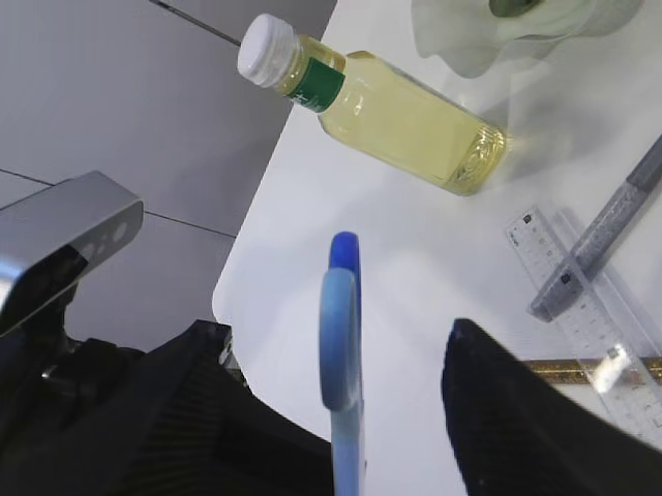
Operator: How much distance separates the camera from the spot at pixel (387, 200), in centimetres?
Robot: 50.1 cm
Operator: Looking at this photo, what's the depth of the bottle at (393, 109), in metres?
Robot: 0.346 m
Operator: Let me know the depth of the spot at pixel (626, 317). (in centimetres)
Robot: 28.8 cm
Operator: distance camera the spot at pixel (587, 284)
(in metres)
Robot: 0.301 m
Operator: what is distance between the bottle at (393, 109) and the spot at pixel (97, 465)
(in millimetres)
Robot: 310 mm
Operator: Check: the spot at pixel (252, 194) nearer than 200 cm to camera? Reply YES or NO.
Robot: YES
